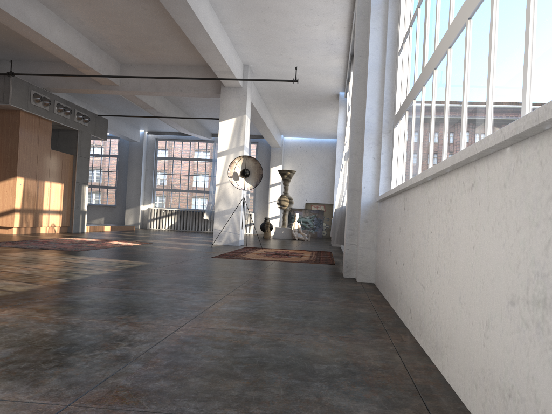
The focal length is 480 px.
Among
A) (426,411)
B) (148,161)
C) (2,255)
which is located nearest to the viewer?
(426,411)

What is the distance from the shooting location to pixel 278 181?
18981 millimetres

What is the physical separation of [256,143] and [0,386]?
18.2 metres

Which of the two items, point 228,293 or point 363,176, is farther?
point 363,176

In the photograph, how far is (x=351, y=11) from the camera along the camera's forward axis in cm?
757

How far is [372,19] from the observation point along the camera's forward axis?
4918 millimetres

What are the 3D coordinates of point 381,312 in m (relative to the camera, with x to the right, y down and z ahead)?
(0.58, 0.65, 3.25)

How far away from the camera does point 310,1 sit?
7.32 m

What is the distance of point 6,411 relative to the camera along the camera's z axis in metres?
1.37

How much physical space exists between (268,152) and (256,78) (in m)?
8.01

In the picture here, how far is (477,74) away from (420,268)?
0.99 meters

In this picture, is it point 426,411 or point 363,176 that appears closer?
point 426,411

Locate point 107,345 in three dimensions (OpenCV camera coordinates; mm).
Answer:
(-830, 563, 2094)

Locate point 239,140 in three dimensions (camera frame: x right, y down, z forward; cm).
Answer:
(-126, -169, 1045)

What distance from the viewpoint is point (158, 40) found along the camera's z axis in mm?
9247

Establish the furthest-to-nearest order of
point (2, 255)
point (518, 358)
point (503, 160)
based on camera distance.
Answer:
point (2, 255) → point (503, 160) → point (518, 358)

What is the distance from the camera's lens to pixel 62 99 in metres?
11.8

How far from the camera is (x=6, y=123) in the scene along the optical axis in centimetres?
1041

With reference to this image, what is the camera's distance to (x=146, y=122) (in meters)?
17.5

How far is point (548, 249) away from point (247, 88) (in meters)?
10.0

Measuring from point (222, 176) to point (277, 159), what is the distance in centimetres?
868

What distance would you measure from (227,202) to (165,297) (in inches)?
281

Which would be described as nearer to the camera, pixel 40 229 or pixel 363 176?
pixel 363 176
